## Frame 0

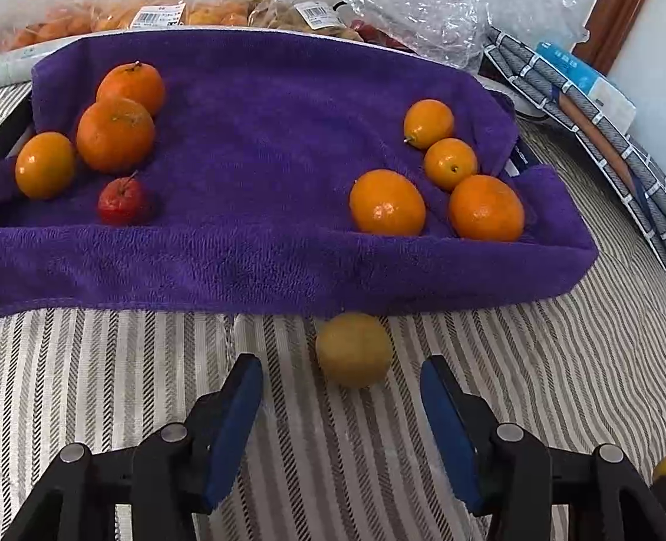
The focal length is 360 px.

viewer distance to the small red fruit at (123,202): 12.9 cm
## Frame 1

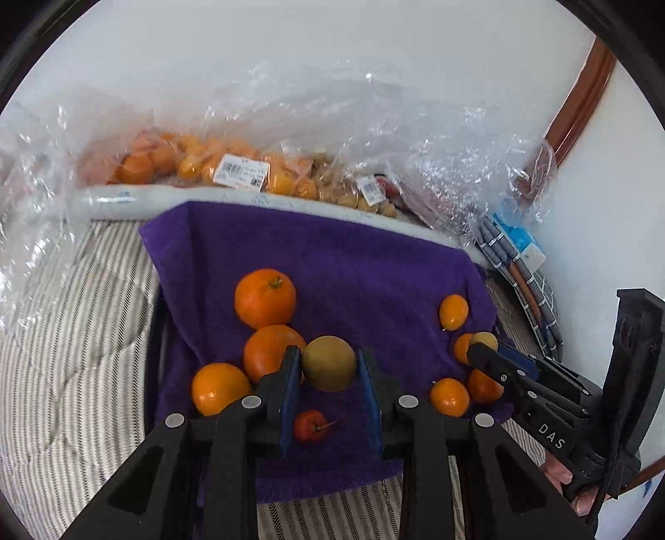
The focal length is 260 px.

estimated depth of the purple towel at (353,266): 24.3 cm
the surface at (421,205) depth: 30.1 cm
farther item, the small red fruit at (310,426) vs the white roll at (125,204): The white roll
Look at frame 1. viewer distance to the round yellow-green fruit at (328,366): 11.0 cm
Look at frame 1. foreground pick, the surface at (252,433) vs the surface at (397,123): The surface at (252,433)
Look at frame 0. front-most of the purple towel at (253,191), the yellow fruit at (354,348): The yellow fruit
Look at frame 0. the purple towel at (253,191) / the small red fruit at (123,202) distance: 6.3 cm
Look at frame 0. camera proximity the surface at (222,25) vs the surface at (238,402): The surface at (238,402)
